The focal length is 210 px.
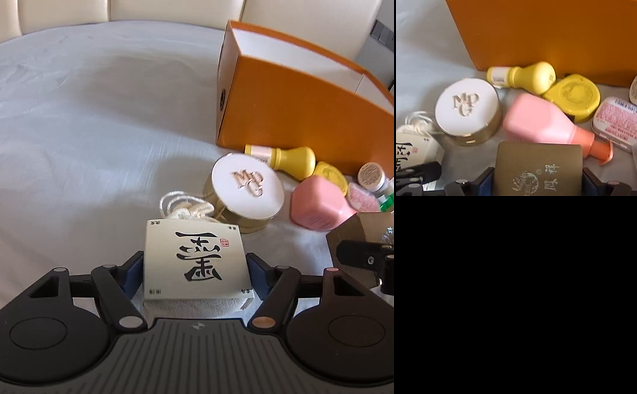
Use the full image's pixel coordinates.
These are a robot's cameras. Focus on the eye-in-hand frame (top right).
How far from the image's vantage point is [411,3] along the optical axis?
544mm

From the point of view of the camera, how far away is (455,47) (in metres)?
0.350

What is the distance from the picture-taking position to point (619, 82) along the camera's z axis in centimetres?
23.6

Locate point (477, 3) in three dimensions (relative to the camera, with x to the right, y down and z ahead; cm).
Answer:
(-4.2, -9.7, 20.7)

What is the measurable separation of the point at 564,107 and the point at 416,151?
0.158 m

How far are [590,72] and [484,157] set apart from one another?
15.1 cm

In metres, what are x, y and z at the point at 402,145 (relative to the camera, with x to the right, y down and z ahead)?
(-0.120, 0.047, 0.203)

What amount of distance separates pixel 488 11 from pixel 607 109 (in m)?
0.157

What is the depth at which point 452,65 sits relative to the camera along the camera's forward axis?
32.3cm

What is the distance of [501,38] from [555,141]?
127mm

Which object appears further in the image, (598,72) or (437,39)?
(437,39)

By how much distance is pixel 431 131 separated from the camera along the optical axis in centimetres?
24.0

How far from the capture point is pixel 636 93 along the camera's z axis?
20.4cm

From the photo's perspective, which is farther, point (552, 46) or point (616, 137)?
point (552, 46)

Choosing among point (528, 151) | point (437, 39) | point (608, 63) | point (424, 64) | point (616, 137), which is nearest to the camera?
point (528, 151)

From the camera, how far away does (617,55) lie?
0.206 meters

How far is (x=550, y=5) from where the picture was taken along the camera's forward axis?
0.185 m

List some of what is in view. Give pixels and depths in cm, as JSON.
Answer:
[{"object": "orange bin", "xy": [588, 40], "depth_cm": 20.3}, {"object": "bronze box", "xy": [537, 184], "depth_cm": 11.5}]
